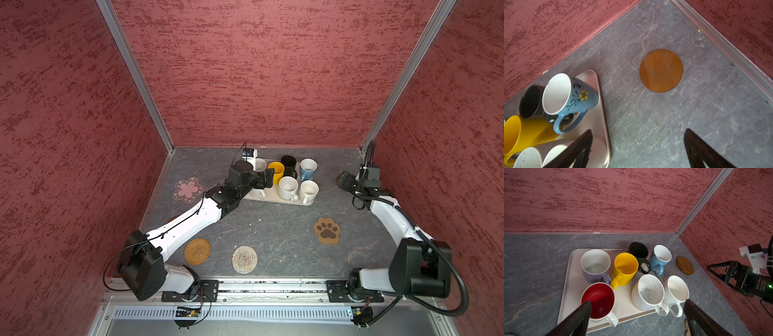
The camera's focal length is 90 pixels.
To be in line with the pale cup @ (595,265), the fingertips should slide 158 millimetres to the left.
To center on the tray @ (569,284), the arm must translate left.
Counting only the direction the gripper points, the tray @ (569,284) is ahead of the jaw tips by 173 millimetres.
